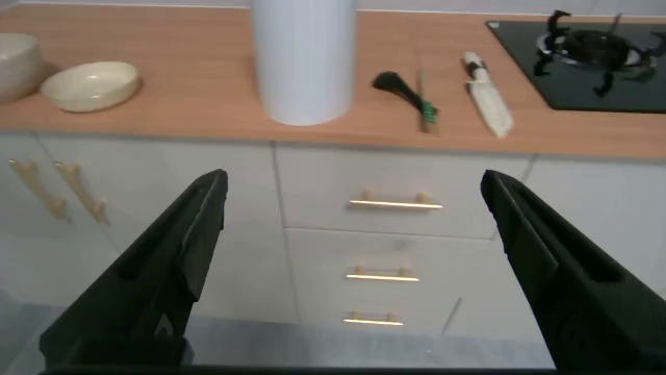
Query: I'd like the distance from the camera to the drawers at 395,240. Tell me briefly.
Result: Relative to the camera, the drawers at 395,240 sits at a depth of 61.2 cm.
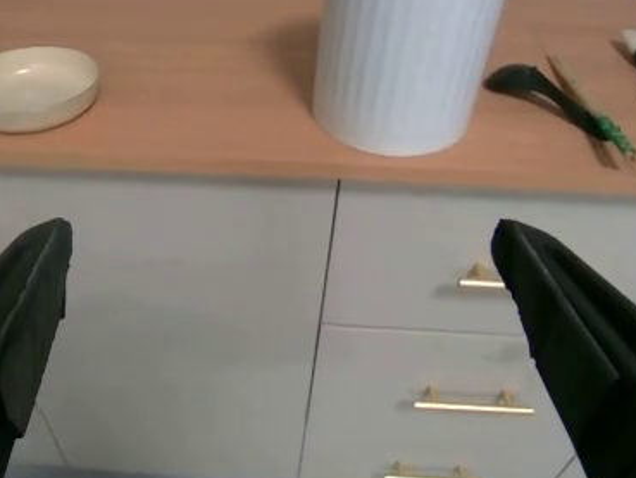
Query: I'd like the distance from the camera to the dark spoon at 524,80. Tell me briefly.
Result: Relative to the camera, the dark spoon at 524,80 sits at a depth of 54.2 cm.
